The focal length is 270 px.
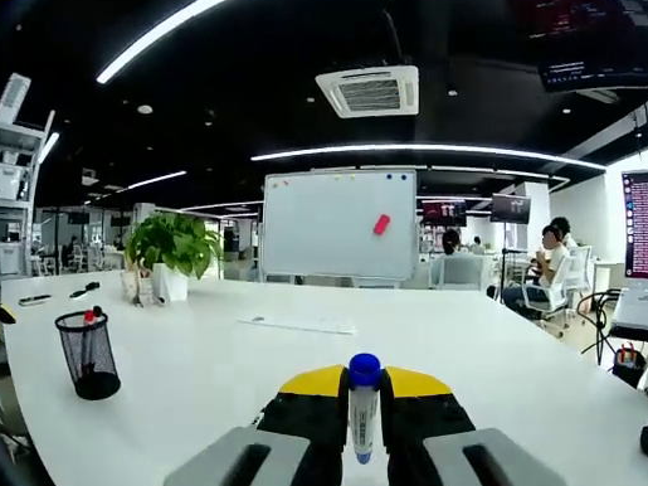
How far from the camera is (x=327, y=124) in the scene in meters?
3.518

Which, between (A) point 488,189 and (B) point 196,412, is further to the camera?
(A) point 488,189

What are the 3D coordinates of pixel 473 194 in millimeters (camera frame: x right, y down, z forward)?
(3334, -1118, 5216)

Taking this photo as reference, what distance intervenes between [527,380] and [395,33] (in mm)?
2410

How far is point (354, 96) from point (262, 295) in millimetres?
2299

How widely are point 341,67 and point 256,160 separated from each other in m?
2.902

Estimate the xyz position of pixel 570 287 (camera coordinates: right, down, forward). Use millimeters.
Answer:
(2786, 505, 2011)

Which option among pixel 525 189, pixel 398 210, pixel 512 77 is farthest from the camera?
pixel 525 189

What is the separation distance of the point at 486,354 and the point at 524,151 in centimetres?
453.9

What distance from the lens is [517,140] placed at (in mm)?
3299

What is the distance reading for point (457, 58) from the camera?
1908 millimetres

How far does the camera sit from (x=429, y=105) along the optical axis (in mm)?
2840

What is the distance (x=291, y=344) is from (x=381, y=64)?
2.545 meters

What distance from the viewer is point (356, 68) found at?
2.030 meters

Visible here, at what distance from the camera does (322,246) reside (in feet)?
4.865

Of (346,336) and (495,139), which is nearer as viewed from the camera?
(346,336)

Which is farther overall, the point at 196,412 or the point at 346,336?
the point at 346,336

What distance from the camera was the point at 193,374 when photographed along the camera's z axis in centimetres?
33.1

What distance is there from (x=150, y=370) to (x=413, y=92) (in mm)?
2821

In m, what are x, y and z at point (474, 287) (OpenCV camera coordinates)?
(1.442, 0.431, 2.231)

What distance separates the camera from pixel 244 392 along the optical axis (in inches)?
11.86

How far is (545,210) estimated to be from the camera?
459.2 centimetres

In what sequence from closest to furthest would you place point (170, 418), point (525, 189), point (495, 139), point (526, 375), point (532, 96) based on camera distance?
1. point (170, 418)
2. point (526, 375)
3. point (532, 96)
4. point (495, 139)
5. point (525, 189)
